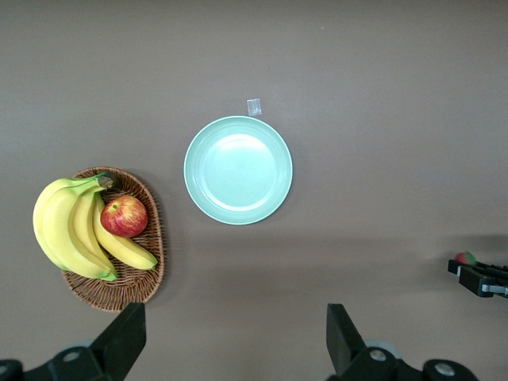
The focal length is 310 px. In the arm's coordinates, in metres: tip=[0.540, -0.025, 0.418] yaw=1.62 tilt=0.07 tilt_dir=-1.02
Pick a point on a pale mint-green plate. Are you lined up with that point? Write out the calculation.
Pale mint-green plate: at (239, 170)
Going straight down, the gripper lands at: (264, 200)
Error right in the image ~ -0.046 m
Error up in the image ~ 0.056 m
Image right, in the arm's axes = (cos(yaw), sin(yaw)) = (cos(1.62), sin(1.62)) = (-0.049, 0.999)
Image up, in the arm's axes = (-sin(yaw), cos(yaw)) = (-0.999, -0.049)
Move = error right * image right + error up * image up = -0.046 * (-0.049, 0.999) + 0.056 * (-0.999, -0.049) = (-0.054, -0.049) m
Target = tip + move = (0.540, -0.025) + (-0.054, -0.049) = (0.486, -0.074) m
Distance to move = sqrt((-0.054)**2 + (-0.049)**2) = 0.073 m
Lined up (within 0.02 m)? 0.073 >= 0.02, so no
